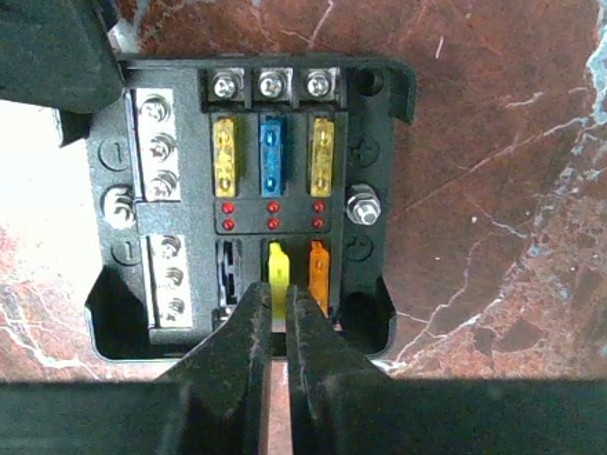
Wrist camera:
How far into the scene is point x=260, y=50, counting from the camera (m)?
Around 0.156 meters.
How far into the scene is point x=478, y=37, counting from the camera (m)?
Around 0.159 meters.
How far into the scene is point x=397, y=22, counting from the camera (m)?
Around 0.156 meters.
